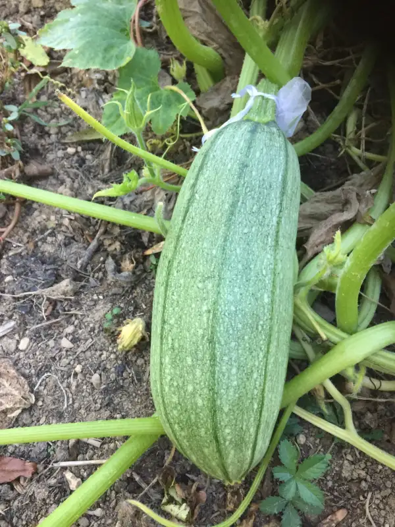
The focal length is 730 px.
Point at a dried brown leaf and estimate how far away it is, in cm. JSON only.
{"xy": [335, 210], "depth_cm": 72.3}
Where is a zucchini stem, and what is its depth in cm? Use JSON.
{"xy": [342, 103], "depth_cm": 75.6}
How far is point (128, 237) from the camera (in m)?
0.79
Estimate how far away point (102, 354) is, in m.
0.75
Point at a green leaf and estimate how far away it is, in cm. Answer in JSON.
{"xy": [147, 89], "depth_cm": 75.3}
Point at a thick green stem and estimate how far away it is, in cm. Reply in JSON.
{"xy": [120, 140], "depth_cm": 65.4}
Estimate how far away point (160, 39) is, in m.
0.84
